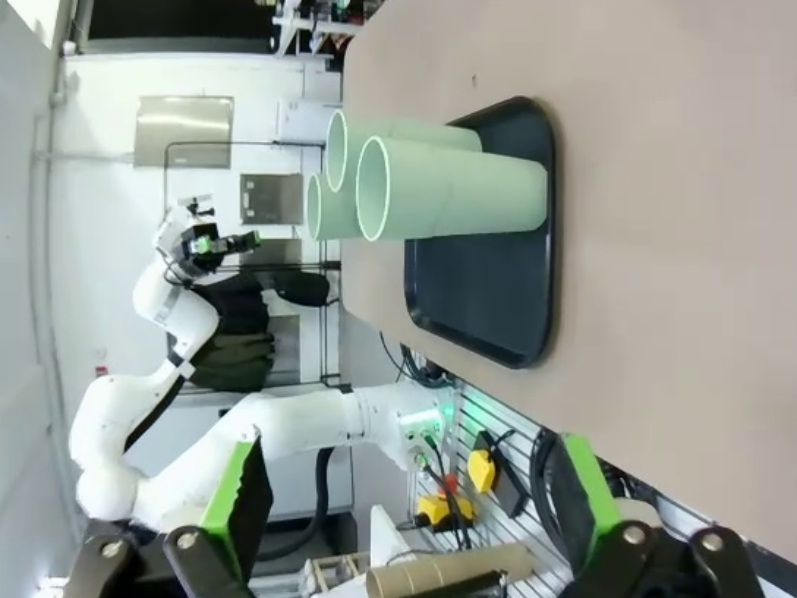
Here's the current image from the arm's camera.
> On the screen, which way vertically is the pale mint-green cup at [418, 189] from the brown cardboard tube? Up or down?
A) up B) down
A
> Is the pale mint-green cup too wide to fit between gripper fingers opened all the way to 14 cm?
A) Yes B) No
B
> Choose farther or closer: relative to the camera, which way must the pale mint-green cup move to reach the brown cardboard tube?
A) farther B) closer
A
